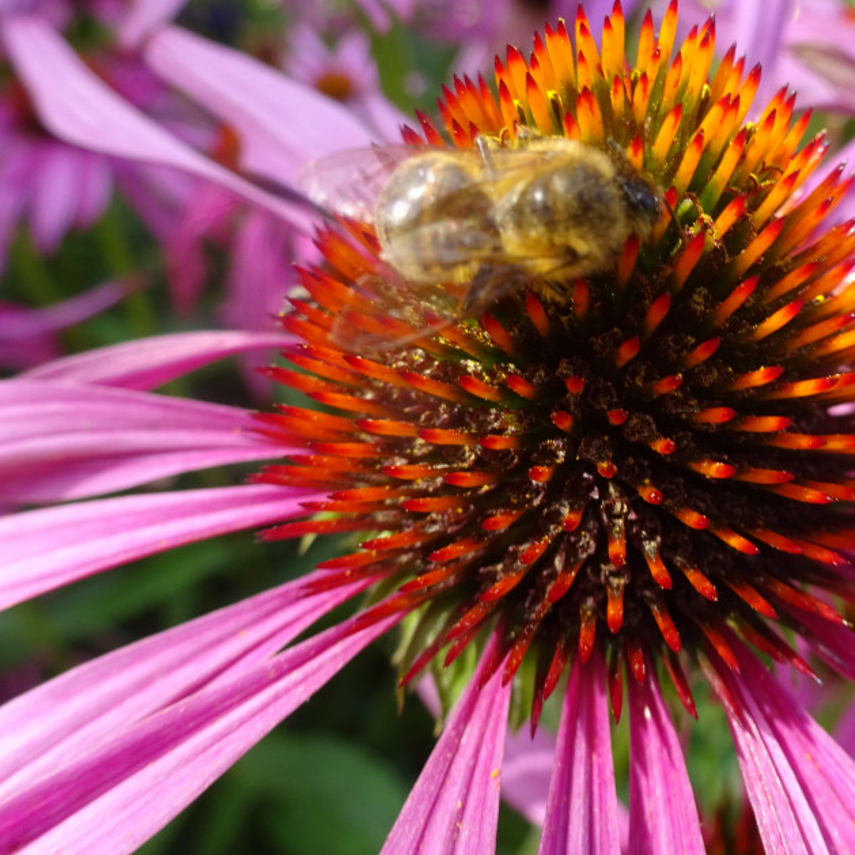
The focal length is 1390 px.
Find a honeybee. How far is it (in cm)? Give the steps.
Location: (490, 212)
Endpoints: (302, 188), (655, 218)
Apparent span = √((655 - 302)² + (218 - 188)²) = 354 px
Actual span ≈ 1.5 cm
Distance from the camera = focal length · actual span / apparent span = 1390 · 1.5 / 354 = 5.9 cm
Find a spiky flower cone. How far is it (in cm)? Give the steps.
Location: (609, 386)
Endpoints: (413, 669), (799, 120)
Apparent span = √((799 - 413)² + (669 - 120)²) = 671 px
Actual span ≈ 3.0 cm
Distance from the camera = focal length · actual span / apparent span = 1390 · 3.0 / 671 = 6.2 cm
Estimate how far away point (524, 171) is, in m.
0.06
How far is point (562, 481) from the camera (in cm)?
6.0
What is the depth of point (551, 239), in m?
0.06
